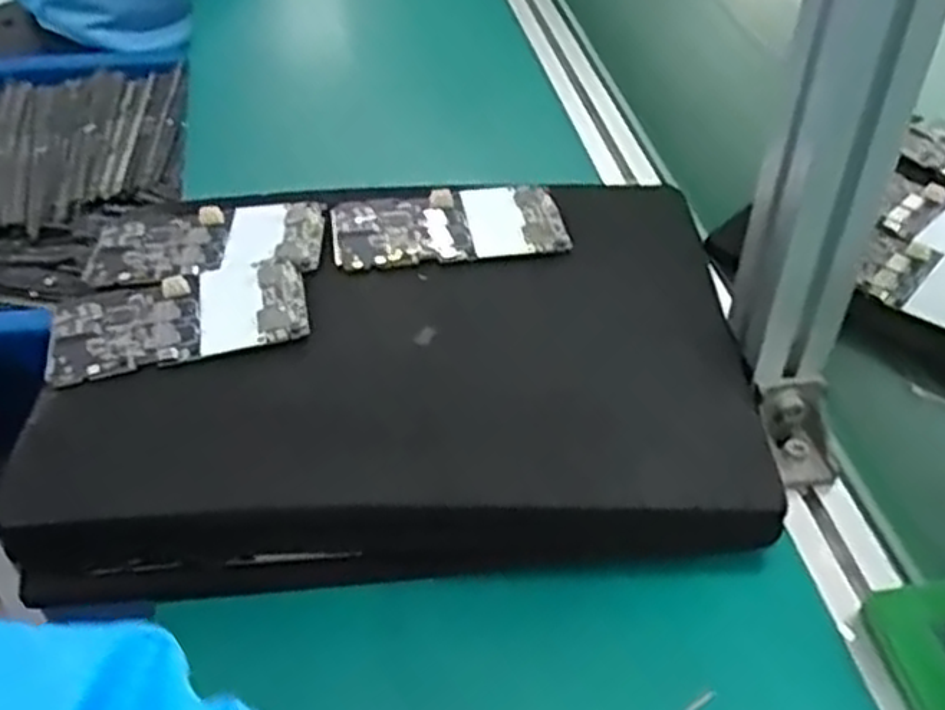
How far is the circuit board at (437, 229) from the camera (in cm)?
55.5
